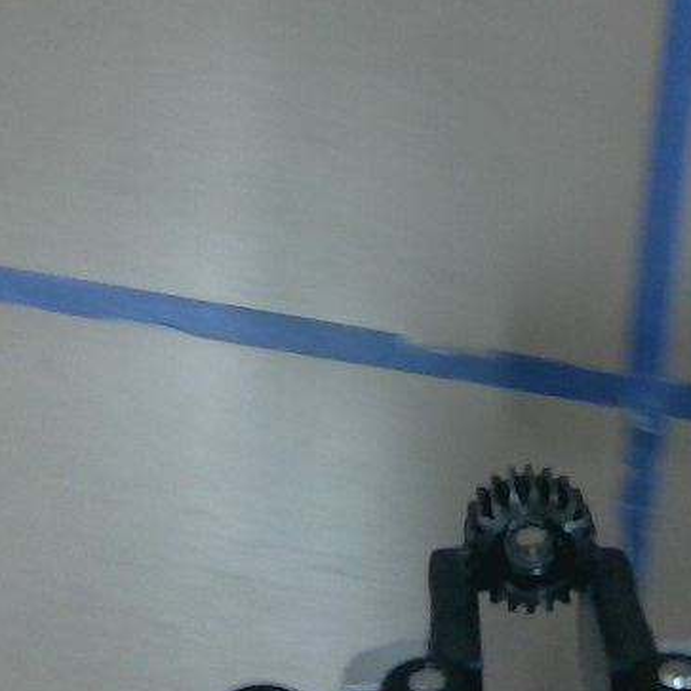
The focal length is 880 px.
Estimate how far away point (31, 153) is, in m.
0.243
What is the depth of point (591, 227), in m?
0.232
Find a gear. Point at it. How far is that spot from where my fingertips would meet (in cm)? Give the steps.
Where the fingertips would meet: pixel (526, 602), depth ≈ 16.0 cm
Gear: pixel (532, 530), depth ≈ 15.0 cm
Ahead = object depth − fingertip depth = 15.0 − 16.0 = -1.0 cm
Right of the fingertips ≈ 0.0 cm
Down from the fingertips ≈ -1.6 cm
Straight-line distance = √(ahead² + right² + down²) = √((-1.0)² + 0.0² + (-1.6)²) = 1.9 cm
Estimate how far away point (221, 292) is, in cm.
24.5
